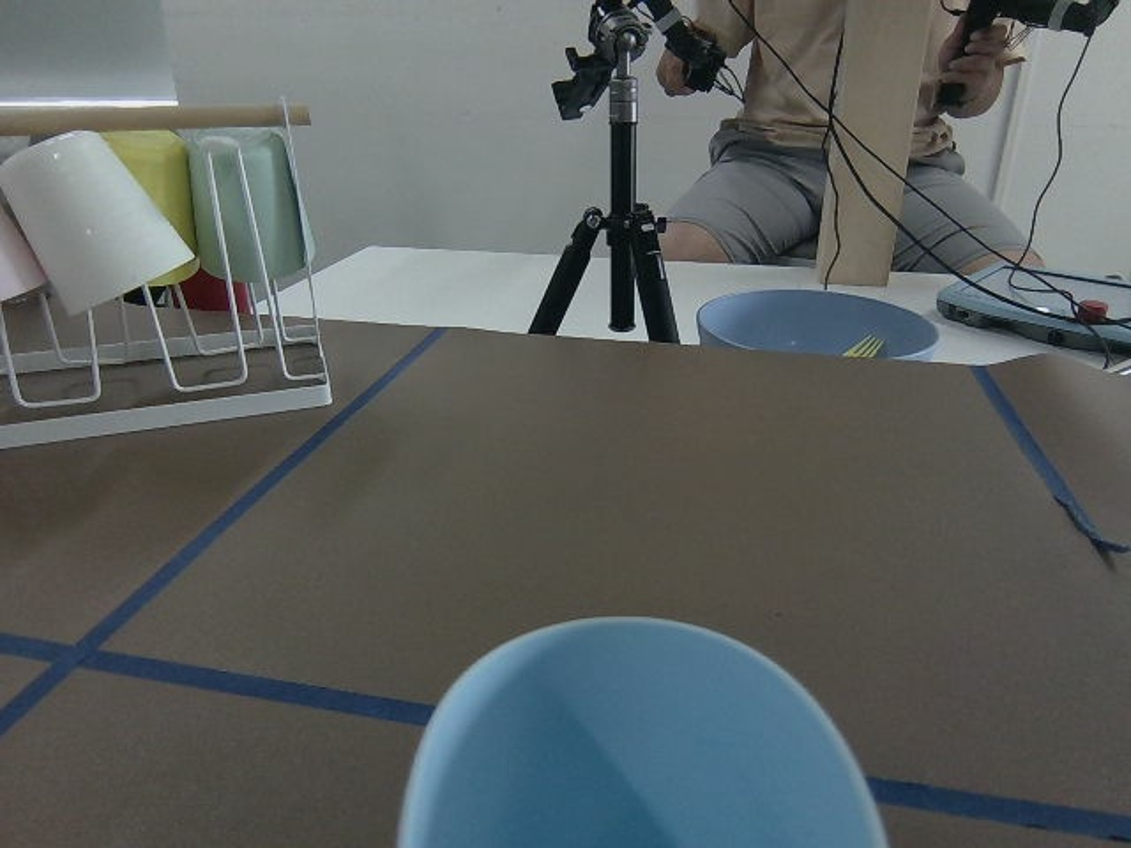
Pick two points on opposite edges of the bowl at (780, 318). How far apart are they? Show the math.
Actual span: about 19.7 cm
Edge pixels: (697, 314), (935, 329)
Apparent span = sqrt((935 - 697)^2 + (329 - 314)^2) = 238 px
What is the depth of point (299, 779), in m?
0.26
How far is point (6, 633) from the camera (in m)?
0.32
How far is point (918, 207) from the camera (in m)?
1.35
